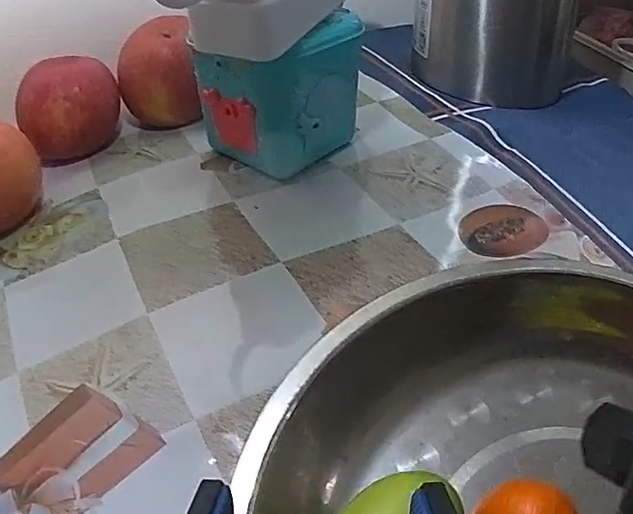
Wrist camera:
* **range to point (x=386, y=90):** 40 centimetres
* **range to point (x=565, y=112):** 39 centimetres
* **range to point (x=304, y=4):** 25 centimetres
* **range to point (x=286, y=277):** 25 centimetres
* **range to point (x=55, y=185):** 33 centimetres
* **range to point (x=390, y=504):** 14 centimetres
